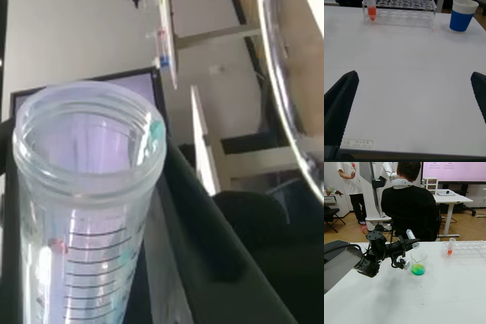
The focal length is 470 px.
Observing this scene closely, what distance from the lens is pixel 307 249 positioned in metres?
0.774

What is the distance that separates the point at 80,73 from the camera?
153.38 inches

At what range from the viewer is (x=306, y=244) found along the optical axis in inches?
30.67

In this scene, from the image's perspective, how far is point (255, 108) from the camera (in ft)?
12.098

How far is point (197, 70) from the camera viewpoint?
390.9 centimetres

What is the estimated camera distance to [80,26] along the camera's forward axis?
162.35 inches

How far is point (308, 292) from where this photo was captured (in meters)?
0.733

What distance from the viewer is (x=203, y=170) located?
1775 mm
